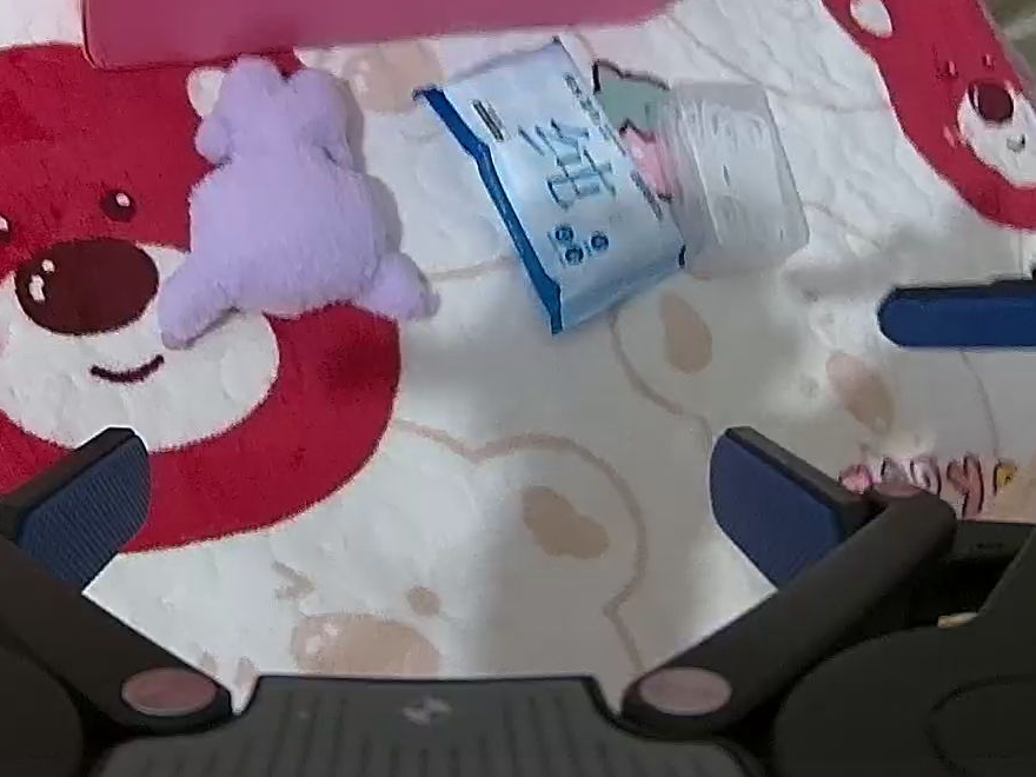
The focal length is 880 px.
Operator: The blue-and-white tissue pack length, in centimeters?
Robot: 12.0 cm
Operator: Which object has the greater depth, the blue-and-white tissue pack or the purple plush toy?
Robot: The blue-and-white tissue pack
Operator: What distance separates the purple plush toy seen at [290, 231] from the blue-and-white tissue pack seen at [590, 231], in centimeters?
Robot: 12.9 cm
